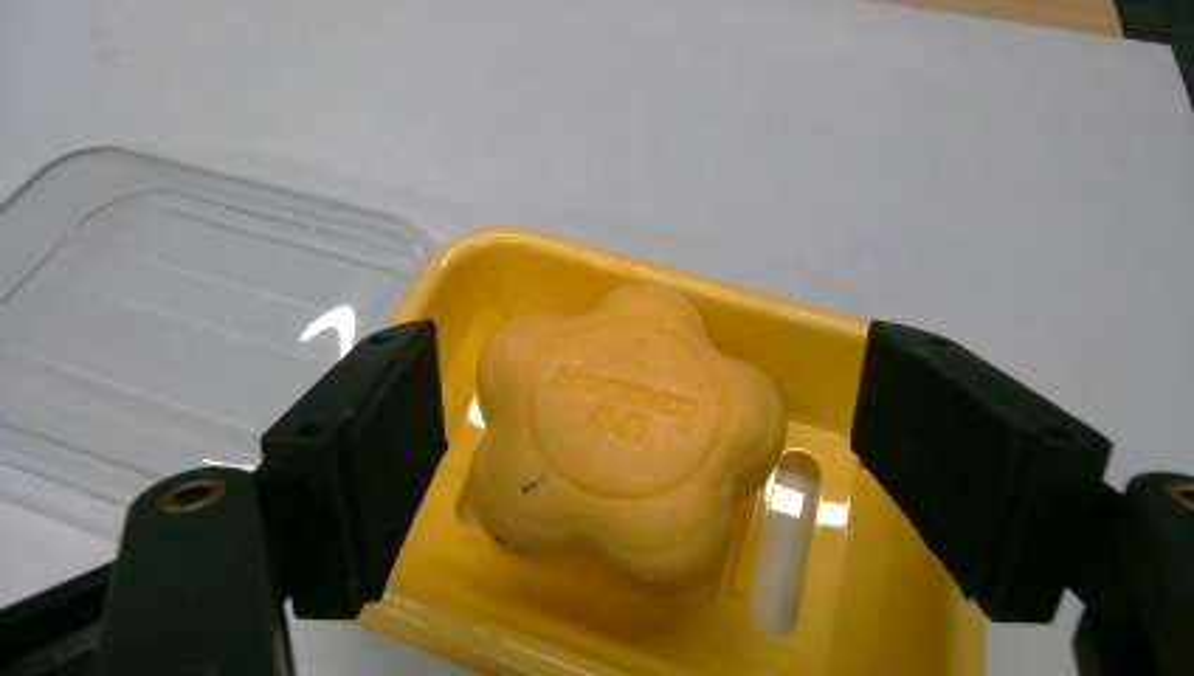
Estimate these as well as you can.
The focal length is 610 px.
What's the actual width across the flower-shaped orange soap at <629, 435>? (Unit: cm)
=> Roughly 5.9 centimeters.
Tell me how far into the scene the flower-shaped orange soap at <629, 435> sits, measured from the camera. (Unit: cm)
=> Roughly 11.2 centimeters.
